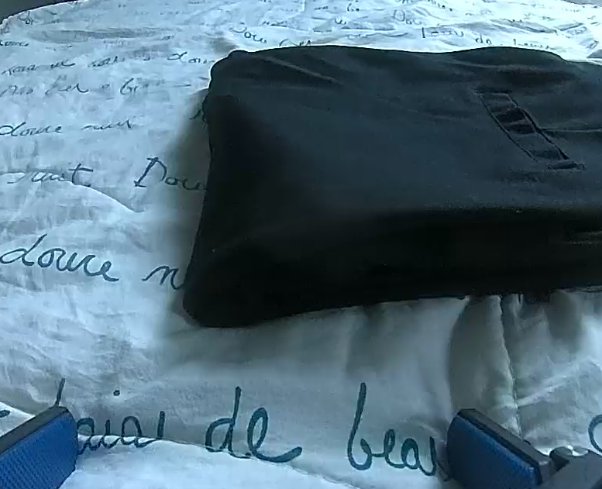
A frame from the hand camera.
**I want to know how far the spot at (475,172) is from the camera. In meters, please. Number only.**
0.204

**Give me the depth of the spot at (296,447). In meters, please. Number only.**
0.140

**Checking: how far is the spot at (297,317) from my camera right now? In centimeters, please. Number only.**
17.8

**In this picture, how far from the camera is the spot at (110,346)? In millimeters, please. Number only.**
167

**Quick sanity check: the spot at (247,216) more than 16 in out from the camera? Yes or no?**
No.

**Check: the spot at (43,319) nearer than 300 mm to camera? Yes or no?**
Yes.

